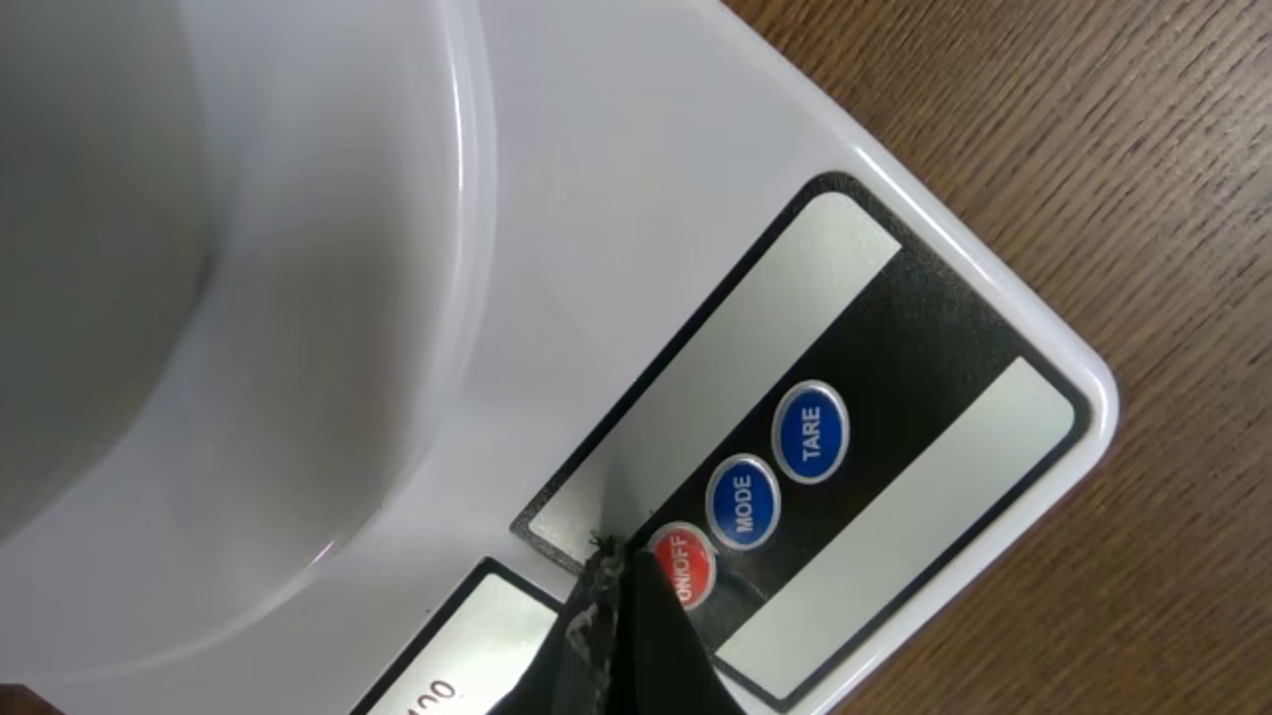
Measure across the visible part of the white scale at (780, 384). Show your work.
Physical span ≈ 12.3 cm
Edge pixels: (171, 357), (1098, 357)
Span in the image = 1098 - 171 = 927 px
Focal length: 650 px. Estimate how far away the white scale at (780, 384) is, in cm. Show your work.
Distance from the camera = focal length × physical span / span in the image = 650 × 12.3 / 927 = 8.6 cm
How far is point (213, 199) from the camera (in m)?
0.072
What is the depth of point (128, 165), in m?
0.071
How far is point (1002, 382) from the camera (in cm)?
9.1
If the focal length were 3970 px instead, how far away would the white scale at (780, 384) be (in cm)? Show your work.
Distance from the camera = focal length × physical span / span in the image = 3970 × 12.3 / 927 = 52.7 cm
